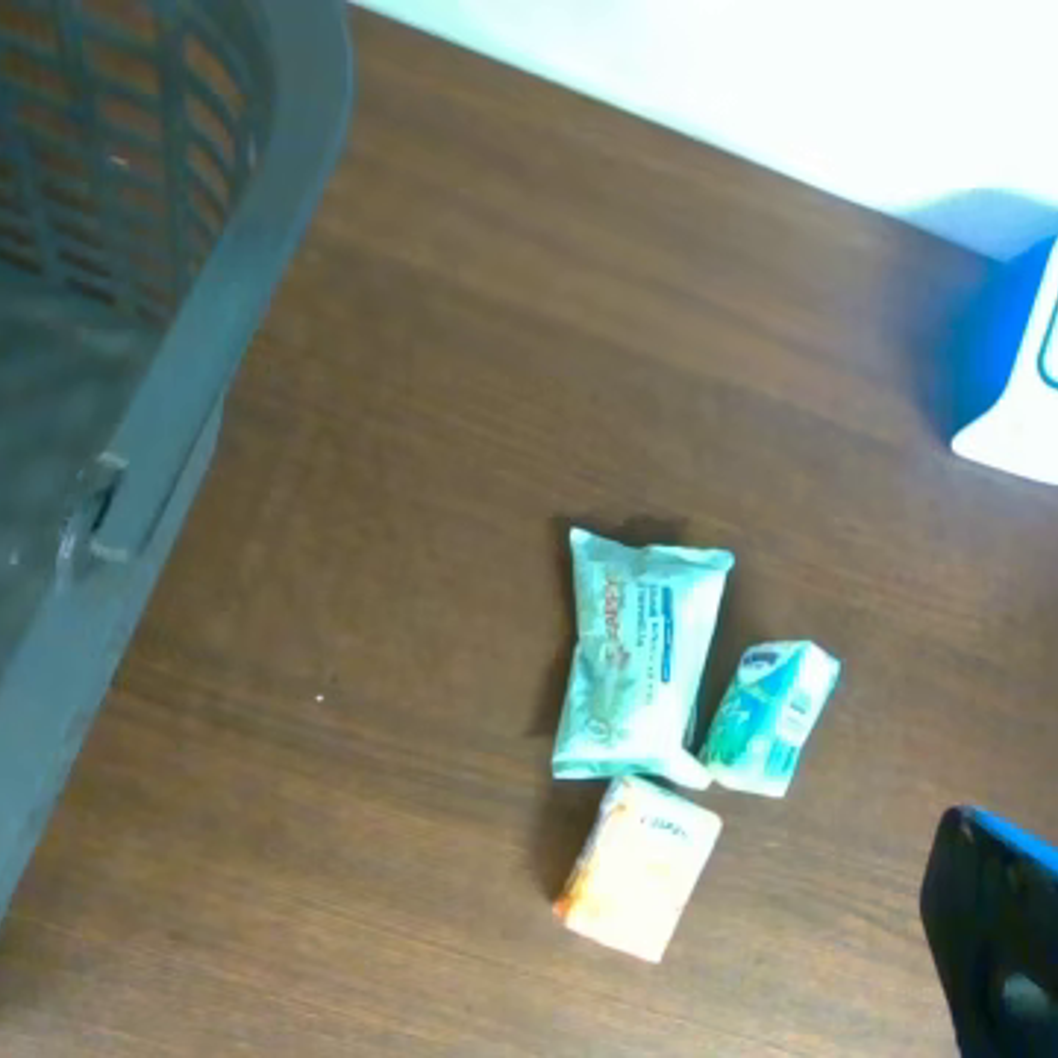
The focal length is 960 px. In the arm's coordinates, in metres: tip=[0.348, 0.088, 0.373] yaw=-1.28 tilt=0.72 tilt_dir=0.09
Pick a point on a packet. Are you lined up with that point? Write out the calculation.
Packet: at (650, 589)
Spot straight below the gripper: (316, 792)
Offset right in the picture: about 0.164 m
Offset up in the picture: about 0.103 m
Picture right, in the arm's axes = (cos(yaw), sin(yaw)) = (cos(-1.28), sin(-1.28)) = (0.287, -0.958)
Picture up, in the arm's axes = (-sin(yaw), cos(yaw)) = (0.958, 0.287)
Move = offset right * picture right + offset up * picture up = 0.164 * (0.287, -0.958) + 0.103 * (0.958, 0.287) = (0.146, -0.128) m
New position = tip + move = (0.348, 0.088) + (0.146, -0.128) = (0.494, -0.040) m
Length of the move = sqrt(0.146^2 + (-0.128)^2) = 0.194 m
Lined up (within 0.02 m)? 0.194 >= 0.02, so no
